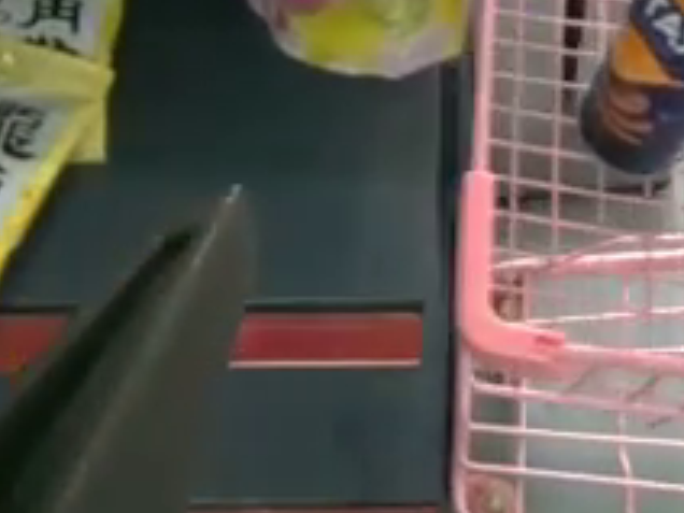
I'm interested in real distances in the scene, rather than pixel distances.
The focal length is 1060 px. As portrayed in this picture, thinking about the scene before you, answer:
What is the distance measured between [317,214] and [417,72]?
0.391ft

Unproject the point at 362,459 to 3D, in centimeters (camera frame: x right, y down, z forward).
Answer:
(2.3, 19.3, 101.6)

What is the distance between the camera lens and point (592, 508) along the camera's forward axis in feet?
3.559

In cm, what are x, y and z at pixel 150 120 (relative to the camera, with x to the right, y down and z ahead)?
(-11.6, -8.5, 71.2)

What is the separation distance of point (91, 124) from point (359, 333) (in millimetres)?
211

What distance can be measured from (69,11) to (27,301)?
19.0 cm

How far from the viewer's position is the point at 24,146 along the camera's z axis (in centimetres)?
68.7

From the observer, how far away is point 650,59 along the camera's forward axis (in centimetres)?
47.7

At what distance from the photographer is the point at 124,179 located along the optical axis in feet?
2.289

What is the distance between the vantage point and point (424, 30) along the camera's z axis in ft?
2.196

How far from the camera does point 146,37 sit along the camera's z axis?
28.90 inches

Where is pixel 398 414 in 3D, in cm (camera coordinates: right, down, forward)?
(5.7, 15.2, 102.3)

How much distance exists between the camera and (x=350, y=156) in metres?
0.689

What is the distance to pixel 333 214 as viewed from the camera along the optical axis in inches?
26.56

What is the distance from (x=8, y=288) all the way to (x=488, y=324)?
359 millimetres

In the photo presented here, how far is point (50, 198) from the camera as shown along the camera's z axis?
696mm
